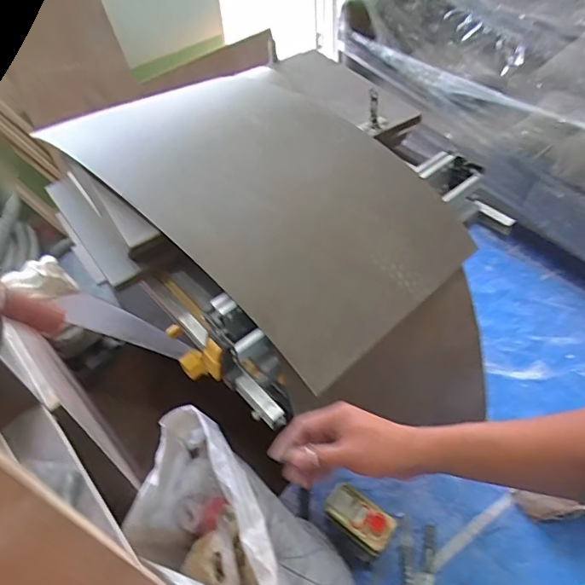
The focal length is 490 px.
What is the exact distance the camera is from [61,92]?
1873mm

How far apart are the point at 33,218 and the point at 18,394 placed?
1.664m

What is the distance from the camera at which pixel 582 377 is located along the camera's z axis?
1.663 meters

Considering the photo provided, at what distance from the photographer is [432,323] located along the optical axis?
34.52 inches

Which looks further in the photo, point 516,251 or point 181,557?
point 516,251

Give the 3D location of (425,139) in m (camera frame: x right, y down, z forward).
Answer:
(0.530, -0.608, 1.948)

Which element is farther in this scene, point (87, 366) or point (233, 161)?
point (87, 366)

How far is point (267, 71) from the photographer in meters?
1.119

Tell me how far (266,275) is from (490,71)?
1.551 m

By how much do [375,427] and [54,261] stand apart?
133.0cm

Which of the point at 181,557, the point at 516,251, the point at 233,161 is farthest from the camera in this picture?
the point at 516,251

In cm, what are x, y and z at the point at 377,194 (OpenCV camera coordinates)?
(15.0, -17.4, 86.5)

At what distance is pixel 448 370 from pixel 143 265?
0.584 meters

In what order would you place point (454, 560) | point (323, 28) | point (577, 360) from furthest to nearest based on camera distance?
point (323, 28)
point (577, 360)
point (454, 560)

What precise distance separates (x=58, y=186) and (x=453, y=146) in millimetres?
1503

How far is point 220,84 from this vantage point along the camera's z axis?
1137 millimetres

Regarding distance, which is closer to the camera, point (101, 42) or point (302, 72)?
point (302, 72)

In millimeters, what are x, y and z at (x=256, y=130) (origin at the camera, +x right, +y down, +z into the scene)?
(-68, -305, 927)

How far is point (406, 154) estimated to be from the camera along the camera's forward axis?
206.5cm

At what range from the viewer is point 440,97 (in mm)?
1820

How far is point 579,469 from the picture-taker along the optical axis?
436 mm

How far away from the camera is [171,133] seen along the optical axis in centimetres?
101.3

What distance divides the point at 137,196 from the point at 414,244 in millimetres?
493
